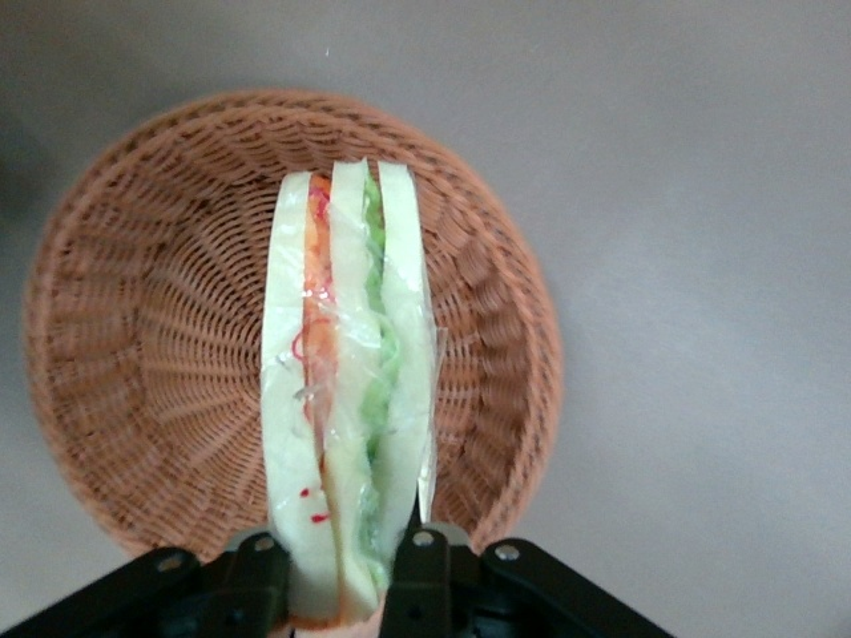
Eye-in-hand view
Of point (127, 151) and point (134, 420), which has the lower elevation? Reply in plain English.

Of point (127, 151) and point (134, 420), point (134, 420) is lower.

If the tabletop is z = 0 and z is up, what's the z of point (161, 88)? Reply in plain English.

Point (161, 88) is 0.000 m above the tabletop.

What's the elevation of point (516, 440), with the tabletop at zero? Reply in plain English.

Relative to the tabletop, the height of point (516, 440) is 0.051 m.

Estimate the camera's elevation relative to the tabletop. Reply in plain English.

The lens's height over the tabletop is 0.310 m.

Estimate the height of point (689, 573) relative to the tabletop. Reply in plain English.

Measured up from the tabletop, point (689, 573) is at 0.000 m.

